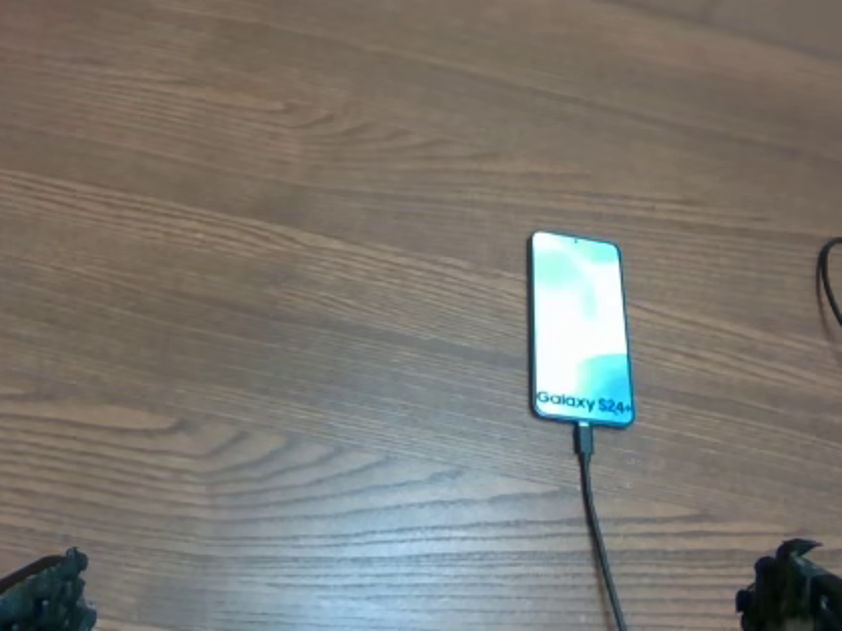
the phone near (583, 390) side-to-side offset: Right: 13.1 cm.
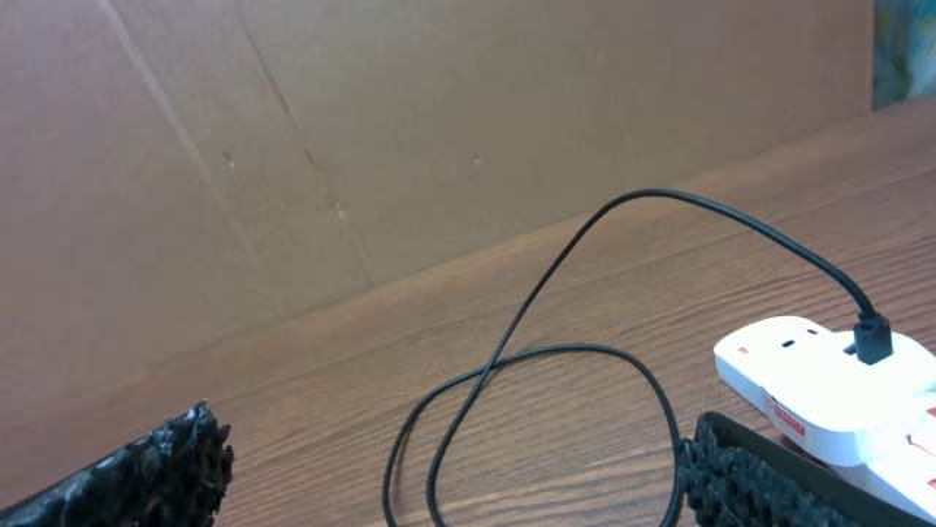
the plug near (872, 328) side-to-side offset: Right: 18.5 cm.
